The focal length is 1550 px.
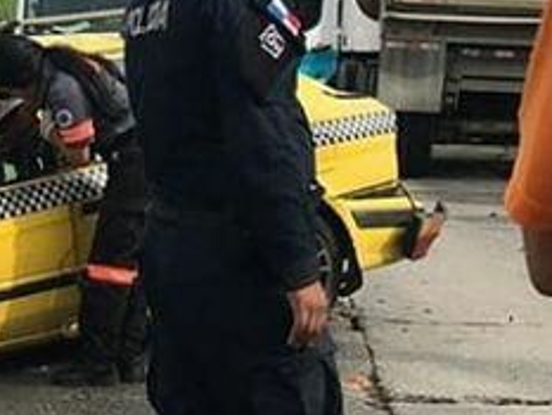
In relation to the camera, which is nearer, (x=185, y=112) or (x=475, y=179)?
(x=185, y=112)

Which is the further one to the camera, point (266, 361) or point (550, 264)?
point (266, 361)

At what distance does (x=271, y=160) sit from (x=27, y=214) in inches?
141

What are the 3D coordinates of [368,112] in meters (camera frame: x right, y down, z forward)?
(0.47, -0.49, 8.15)

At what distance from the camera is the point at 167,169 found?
145 inches

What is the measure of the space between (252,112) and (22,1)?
44.3 feet

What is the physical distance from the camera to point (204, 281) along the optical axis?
11.8ft

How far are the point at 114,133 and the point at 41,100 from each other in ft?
1.16

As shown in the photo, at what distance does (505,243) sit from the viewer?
11.2m

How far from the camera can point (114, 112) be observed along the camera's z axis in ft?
22.1

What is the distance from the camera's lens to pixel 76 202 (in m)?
7.04

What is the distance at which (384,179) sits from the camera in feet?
26.2

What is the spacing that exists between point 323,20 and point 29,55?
11401mm

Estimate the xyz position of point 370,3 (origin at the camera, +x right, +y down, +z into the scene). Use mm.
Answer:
(928, -2025, 15777)

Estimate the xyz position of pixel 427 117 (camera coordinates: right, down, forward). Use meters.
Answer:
(1.38, -0.82, 14.62)

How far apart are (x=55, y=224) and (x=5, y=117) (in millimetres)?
556

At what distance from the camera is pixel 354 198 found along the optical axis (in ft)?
25.3

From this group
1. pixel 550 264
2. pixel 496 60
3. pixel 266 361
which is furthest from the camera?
pixel 496 60

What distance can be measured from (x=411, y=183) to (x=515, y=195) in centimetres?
1330

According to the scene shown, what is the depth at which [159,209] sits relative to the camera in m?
3.76

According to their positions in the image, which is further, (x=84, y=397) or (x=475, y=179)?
(x=475, y=179)

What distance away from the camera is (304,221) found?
11.6 feet

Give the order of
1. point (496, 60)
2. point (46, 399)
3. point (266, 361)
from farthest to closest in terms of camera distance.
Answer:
point (496, 60) → point (46, 399) → point (266, 361)
